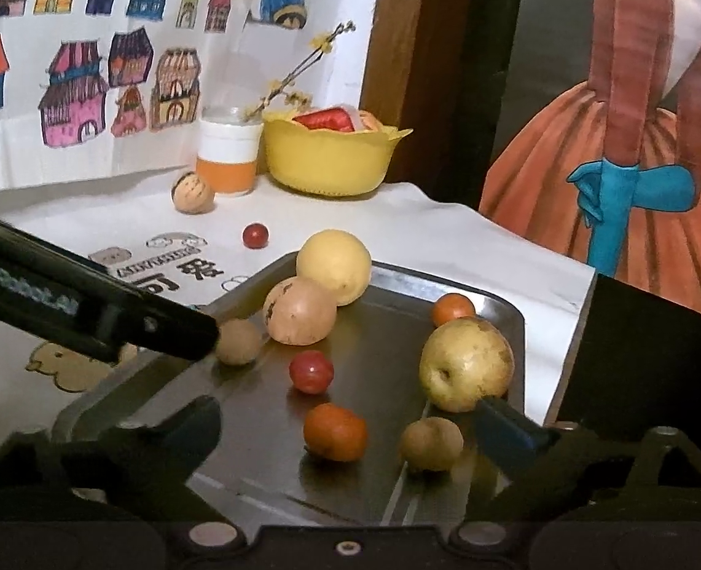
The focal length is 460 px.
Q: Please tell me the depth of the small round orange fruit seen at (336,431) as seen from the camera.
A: Approx. 19.5 centimeters.
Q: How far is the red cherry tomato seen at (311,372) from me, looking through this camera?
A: Approx. 24.3 centimeters.
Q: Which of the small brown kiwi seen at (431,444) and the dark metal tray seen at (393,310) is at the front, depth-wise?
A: The small brown kiwi.
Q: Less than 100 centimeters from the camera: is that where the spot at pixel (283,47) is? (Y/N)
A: Y.
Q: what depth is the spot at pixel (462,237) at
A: Approx. 55.9 centimeters.
